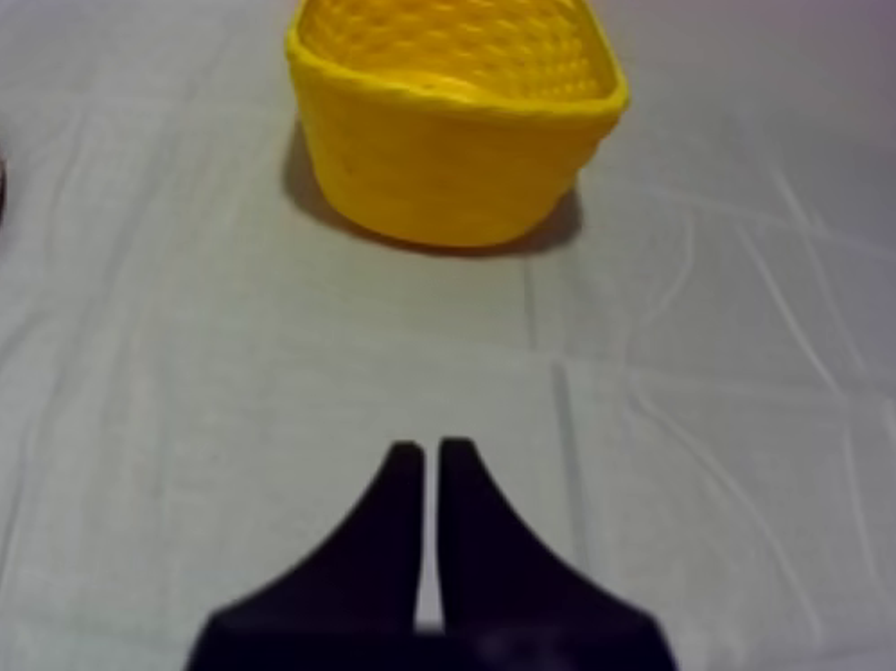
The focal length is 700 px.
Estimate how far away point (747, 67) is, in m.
0.62
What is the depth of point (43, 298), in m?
0.30
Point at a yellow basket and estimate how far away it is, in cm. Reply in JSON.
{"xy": [444, 165], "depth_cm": 32.8}
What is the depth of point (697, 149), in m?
0.54
